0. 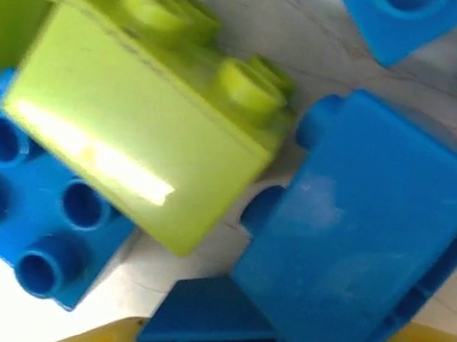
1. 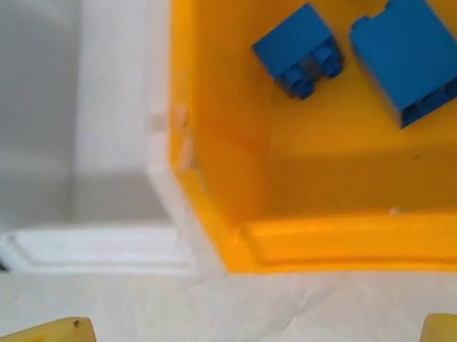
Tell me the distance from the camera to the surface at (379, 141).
Approximately 208 mm.
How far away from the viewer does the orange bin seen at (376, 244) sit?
Estimated at 170 mm.
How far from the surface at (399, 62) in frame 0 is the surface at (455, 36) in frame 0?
Roughly 9 mm.
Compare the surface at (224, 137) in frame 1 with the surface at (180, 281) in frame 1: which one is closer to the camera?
Closer: the surface at (224, 137) in frame 1
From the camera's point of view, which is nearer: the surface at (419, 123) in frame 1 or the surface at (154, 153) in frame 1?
Looks like the surface at (154, 153) in frame 1.
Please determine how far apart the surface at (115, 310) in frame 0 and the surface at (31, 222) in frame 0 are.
Just about 35 mm.
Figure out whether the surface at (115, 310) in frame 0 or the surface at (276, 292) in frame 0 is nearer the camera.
The nearer one is the surface at (276, 292) in frame 0.
